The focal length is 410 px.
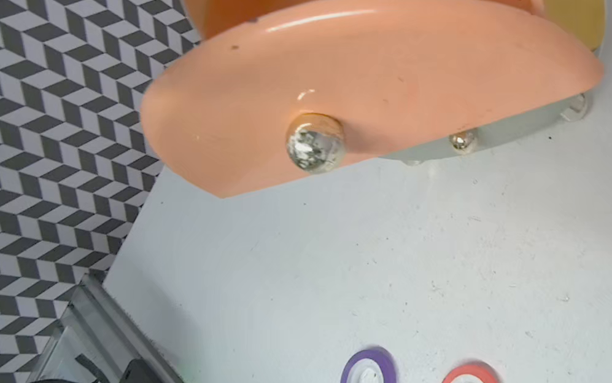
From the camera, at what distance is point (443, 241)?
0.333 meters

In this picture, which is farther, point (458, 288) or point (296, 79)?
point (458, 288)

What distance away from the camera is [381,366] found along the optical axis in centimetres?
34.2

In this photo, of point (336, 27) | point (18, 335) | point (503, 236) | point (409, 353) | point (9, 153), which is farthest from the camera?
point (18, 335)

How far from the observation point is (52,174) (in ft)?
2.264

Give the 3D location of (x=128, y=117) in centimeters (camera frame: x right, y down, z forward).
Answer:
(-24.1, -10.2, 71.8)

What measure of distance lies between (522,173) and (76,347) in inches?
24.98

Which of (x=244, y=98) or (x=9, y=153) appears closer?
(x=244, y=98)

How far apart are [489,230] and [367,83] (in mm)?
217

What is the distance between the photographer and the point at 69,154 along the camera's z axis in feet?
2.273

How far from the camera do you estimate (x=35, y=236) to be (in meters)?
0.704

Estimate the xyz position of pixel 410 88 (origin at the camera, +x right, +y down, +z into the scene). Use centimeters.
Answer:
(3.7, -3.4, 14.1)

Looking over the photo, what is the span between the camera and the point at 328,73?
14.0 cm

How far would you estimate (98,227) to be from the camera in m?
0.743

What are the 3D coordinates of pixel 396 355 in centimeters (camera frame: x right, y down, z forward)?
(7.5, 12.6, 33.5)

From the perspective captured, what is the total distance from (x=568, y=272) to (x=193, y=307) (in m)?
0.413

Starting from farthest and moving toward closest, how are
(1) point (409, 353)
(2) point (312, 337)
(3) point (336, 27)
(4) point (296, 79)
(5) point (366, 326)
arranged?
(2) point (312, 337)
(5) point (366, 326)
(1) point (409, 353)
(4) point (296, 79)
(3) point (336, 27)

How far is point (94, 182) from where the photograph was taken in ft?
2.362

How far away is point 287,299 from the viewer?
0.434 meters

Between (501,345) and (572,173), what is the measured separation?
0.438ft

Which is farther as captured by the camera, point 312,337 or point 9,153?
point 9,153

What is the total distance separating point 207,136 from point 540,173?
0.242 metres

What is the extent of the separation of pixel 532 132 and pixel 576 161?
1.74 inches
